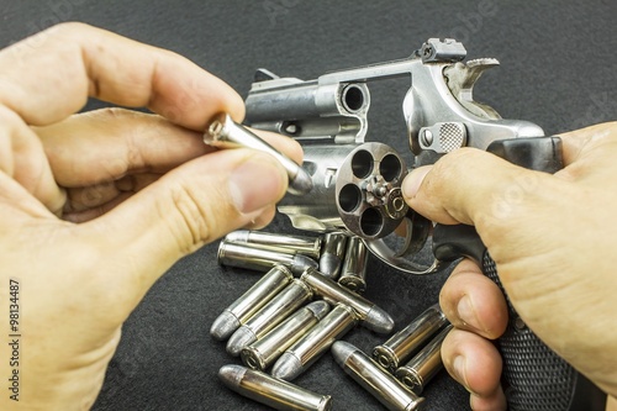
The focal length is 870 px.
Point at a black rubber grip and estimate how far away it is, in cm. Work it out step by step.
Location: (517, 340)
Opposite edges: (492, 145), (544, 409)
Span in the image = √((544 − 492)² + (409 − 145)²) = 269 px
Real span ≈ 8.7 cm
Distance = focal length × real span ÷ span in the image = 870 × 8.7 ÷ 269 = 28.1 cm
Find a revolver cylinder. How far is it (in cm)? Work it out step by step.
Location: (351, 190)
Opposite edges: (279, 204), (406, 174)
Span in the image = √((406 − 279)² + (204 − 174)²) = 130 px
Real span ≈ 5.0 cm
Distance = focal length × real span ÷ span in the image = 870 × 5.0 ÷ 130 = 33.5 cm
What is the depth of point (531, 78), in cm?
48.4
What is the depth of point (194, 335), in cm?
38.0
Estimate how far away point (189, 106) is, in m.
0.287
